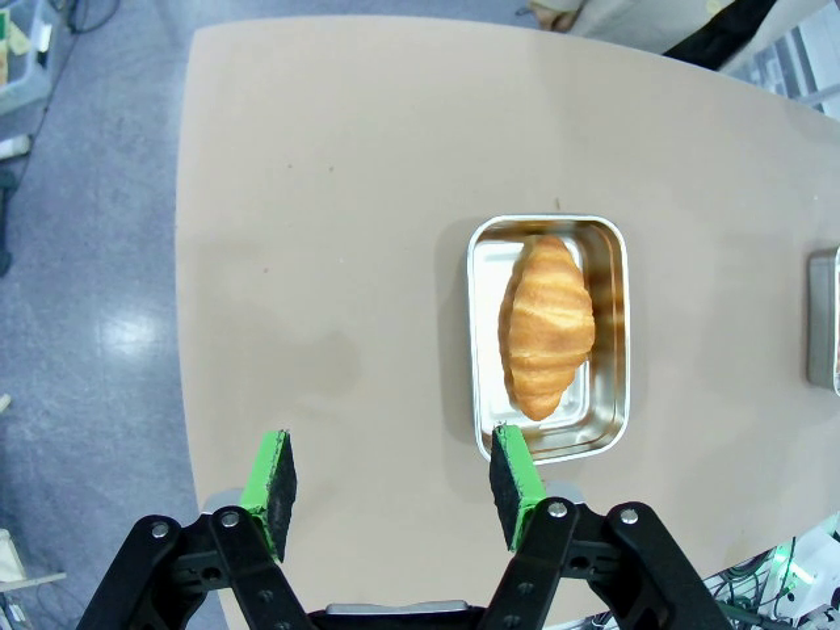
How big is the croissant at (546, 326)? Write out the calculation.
Real span ≈ 14.6 cm
Edge pixels: (546, 236), (546, 416)
Apparent span = 416 − 236 = 180 px
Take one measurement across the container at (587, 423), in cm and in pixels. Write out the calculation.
Real span ≈ 19.7 cm
Edge pixels: (545, 215), (554, 460)
Apparent span = √((554 − 545)² + (460 − 215)²) = 245 px
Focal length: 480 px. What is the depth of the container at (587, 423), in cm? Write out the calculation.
Distance from the camera = focal length × real span ÷ apparent span = 480 × 19.7 ÷ 245 = 38.6 cm
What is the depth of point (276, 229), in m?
0.36
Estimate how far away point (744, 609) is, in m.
0.62
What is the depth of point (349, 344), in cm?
37.3
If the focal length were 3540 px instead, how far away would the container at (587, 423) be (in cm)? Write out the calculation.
Distance from the camera = focal length × real span ÷ apparent span = 3540 × 19.7 ÷ 245 = 284.6 cm
